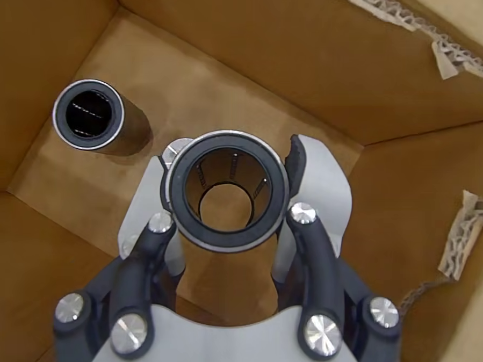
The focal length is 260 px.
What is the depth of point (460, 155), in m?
0.135
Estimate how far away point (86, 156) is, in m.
0.242
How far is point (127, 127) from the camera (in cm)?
19.0
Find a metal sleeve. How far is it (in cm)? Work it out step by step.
Location: (277, 192)
Edges: (204, 134), (248, 249)
Size in pixels = sqrt((248 - 204)^2 + (249 - 134)^2) = 123 px
Physical size: about 4.9 cm
Depth = focal length * physical size / size in pixels = 260 * 4.9 / 123 = 10.4 cm
